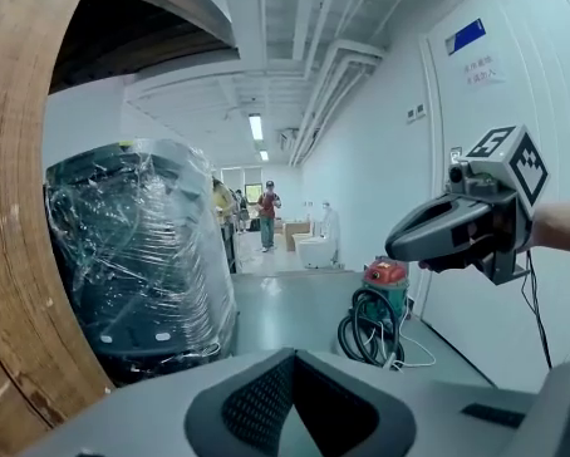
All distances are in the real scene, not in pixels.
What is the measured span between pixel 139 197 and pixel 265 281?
5.494 ft

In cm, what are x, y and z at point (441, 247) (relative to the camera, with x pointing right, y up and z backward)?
(14.3, -1.3, -14.3)

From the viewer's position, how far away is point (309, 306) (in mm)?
1450

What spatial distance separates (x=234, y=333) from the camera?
3.189 feet

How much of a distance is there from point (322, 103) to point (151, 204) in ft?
9.31

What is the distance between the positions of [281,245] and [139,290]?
4002mm

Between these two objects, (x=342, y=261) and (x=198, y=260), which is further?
(x=342, y=261)

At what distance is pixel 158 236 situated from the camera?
20.49 inches

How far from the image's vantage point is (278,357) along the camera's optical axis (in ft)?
0.29

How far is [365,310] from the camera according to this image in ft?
3.43

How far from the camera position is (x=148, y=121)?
3038mm

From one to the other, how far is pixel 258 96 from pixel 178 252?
3240 mm

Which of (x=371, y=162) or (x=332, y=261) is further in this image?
(x=332, y=261)

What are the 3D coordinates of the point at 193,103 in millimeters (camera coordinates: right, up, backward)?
(-1482, 2091, -2768)

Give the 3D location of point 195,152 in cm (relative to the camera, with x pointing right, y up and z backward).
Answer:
(-35.0, 30.6, -70.6)

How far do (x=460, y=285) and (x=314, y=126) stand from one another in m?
3.43

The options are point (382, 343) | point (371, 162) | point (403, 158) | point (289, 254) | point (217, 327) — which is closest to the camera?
point (217, 327)

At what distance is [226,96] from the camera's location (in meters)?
2.48

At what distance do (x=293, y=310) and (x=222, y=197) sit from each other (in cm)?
192.8

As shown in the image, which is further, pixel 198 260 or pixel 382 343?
pixel 382 343

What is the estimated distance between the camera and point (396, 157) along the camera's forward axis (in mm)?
1461

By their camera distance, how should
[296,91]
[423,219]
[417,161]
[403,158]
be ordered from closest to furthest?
[423,219], [417,161], [403,158], [296,91]

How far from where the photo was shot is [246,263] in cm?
325.7
